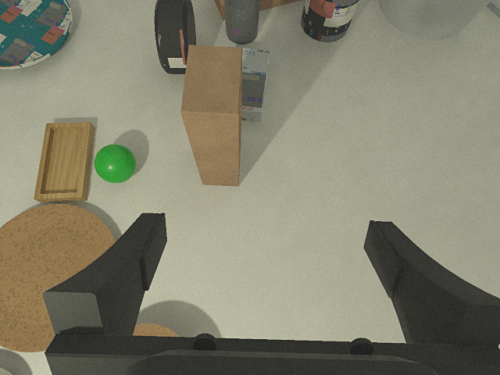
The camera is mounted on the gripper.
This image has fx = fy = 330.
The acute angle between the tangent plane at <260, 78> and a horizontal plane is 0 degrees.
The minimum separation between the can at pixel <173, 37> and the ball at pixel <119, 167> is 10.3 cm.
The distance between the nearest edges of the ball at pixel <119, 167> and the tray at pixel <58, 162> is 1.6 cm.
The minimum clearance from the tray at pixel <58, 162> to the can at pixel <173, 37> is 10.5 cm.
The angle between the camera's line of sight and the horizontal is 71 degrees.
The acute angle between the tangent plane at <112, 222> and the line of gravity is 90 degrees.
